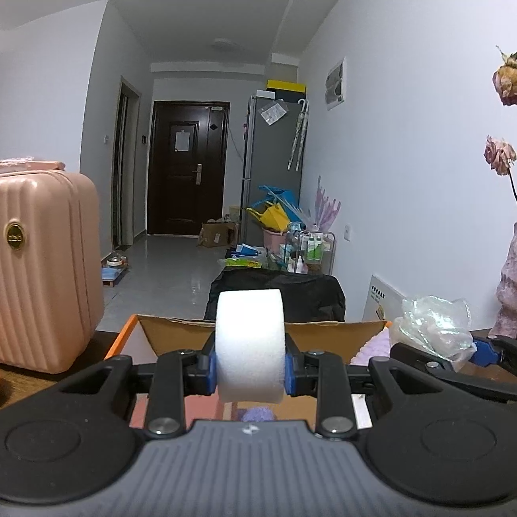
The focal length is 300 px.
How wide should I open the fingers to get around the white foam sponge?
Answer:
29 millimeters
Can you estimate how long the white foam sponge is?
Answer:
52 millimeters
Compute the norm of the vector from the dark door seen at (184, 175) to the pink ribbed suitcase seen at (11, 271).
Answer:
4431 millimeters
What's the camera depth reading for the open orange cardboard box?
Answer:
346 millimeters
